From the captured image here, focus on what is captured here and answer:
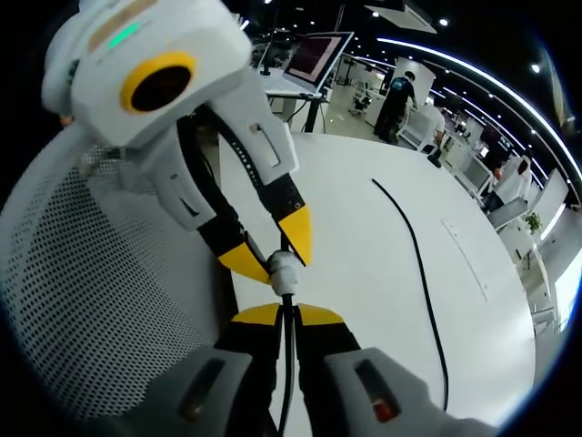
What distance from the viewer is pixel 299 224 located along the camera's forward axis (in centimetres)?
12.4

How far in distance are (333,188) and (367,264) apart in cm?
19.2

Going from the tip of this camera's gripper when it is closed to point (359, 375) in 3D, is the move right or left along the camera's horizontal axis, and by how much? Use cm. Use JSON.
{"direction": "right", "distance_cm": 1.9}

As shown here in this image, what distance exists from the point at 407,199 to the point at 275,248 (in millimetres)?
412

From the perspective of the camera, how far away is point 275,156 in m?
0.10

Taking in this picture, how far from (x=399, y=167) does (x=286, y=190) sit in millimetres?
660

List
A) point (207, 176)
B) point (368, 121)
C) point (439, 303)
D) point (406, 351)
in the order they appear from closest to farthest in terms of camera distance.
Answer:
1. point (207, 176)
2. point (406, 351)
3. point (439, 303)
4. point (368, 121)

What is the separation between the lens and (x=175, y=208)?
91 millimetres

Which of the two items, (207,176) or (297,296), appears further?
(297,296)

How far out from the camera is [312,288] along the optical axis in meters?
0.26

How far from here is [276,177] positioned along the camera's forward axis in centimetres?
10.8

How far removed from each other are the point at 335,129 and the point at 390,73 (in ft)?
11.30

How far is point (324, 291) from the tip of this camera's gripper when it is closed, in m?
0.14

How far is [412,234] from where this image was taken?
376 mm

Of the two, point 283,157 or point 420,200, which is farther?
point 420,200

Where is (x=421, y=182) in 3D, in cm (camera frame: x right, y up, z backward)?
(48.1, 14.3, -58.3)

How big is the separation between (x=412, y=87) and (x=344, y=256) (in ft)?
12.88

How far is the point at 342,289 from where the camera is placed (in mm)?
263

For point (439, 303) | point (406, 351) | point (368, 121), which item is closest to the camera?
point (406, 351)

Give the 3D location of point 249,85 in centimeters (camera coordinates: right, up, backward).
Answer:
(-2.0, 6.6, -7.5)

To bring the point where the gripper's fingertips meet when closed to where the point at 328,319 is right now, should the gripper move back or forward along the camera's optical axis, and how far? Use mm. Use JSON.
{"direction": "back", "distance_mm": 39}

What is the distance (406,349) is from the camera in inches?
8.06

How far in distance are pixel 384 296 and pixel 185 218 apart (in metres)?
0.29

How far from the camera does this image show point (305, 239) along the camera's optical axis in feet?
0.42

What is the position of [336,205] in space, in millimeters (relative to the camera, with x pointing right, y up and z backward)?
(93, 33, -387)

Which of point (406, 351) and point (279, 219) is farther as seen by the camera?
point (406, 351)

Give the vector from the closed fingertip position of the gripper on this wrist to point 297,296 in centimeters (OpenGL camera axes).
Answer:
(0.5, -3.9, -12.0)
